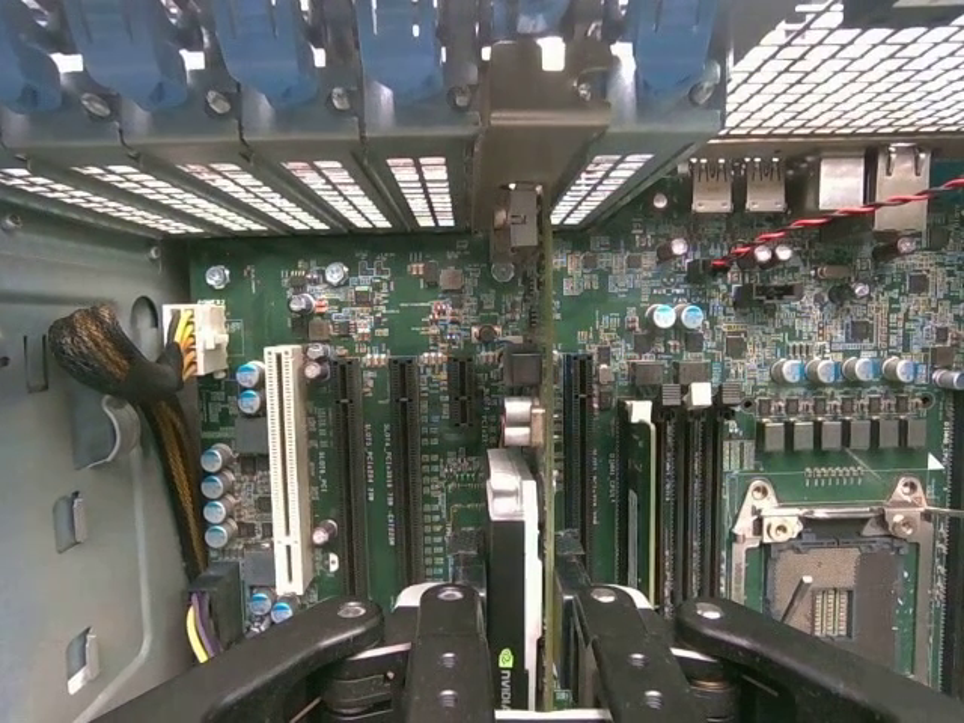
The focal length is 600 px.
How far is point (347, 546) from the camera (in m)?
0.21
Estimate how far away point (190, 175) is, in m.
0.12
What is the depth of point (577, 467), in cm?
21.2
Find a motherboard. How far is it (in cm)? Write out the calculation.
Pixel: (750, 428)
Edges: (199, 386), (949, 442)
Apparent size = sqrt((949 - 199)^2 + (442 - 386)^2) = 752 px
True size: about 27.4 cm
Distance from the camera = focal length * true size / apparent size = 600 * 27.4 / 752 = 21.9 cm
